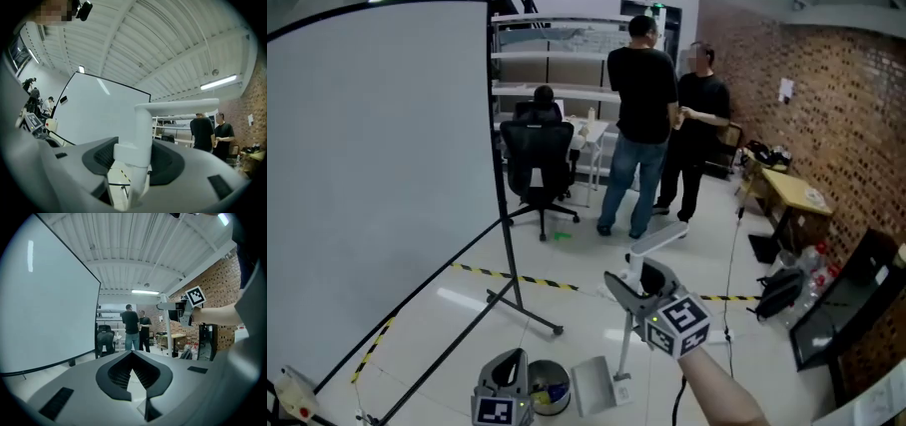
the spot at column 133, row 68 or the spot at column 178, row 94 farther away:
spot at column 178, row 94
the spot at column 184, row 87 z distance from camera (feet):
7
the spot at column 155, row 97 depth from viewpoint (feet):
11
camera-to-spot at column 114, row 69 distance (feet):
7
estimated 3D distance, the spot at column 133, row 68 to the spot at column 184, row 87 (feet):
7
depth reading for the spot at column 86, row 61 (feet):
6
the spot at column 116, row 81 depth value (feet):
9
